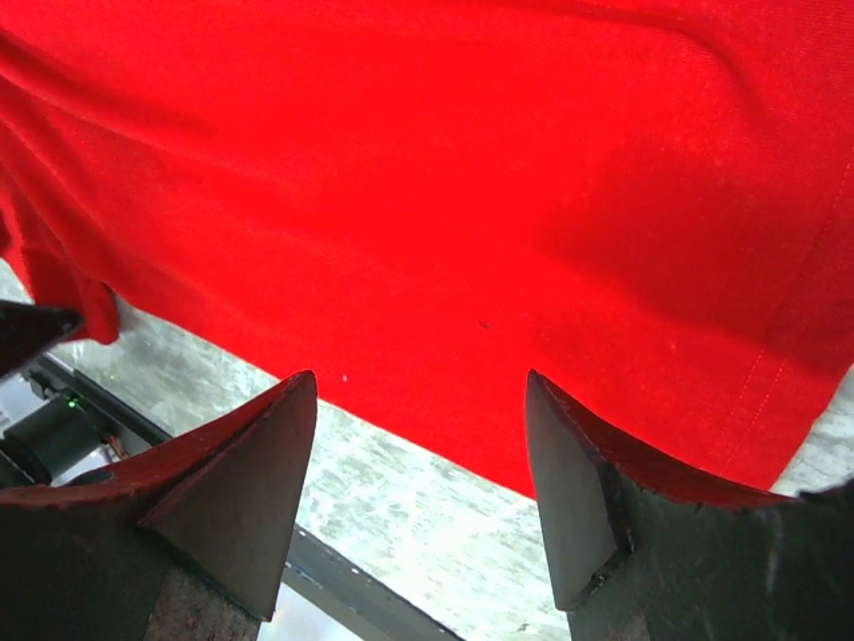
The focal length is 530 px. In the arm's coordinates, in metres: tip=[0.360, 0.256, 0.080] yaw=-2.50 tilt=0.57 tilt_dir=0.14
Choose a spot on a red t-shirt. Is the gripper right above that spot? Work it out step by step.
Red t-shirt: pixel (467, 174)
Where the gripper would land: (508, 283)
Error right in the picture ≈ -0.018 m
Error up in the picture ≈ 0.038 m
Picture right, in the arm's axes = (cos(yaw), sin(yaw)) = (cos(-2.50), sin(-2.50)) = (-0.801, -0.598)
Picture up, in the arm's axes = (-sin(yaw), cos(yaw)) = (0.598, -0.801)
Move = error right × picture right + error up × picture up = -0.018 × (-0.801, -0.598) + 0.038 × (0.598, -0.801) = (0.037, -0.020) m
New position = tip + move = (0.360, 0.256) + (0.037, -0.020) = (0.397, 0.236) m
Distance to move = √(0.037² + (-0.020)²) = 0.042 m
Lined up (within 0.02 m)? 0.042 ≥ 0.02, so no
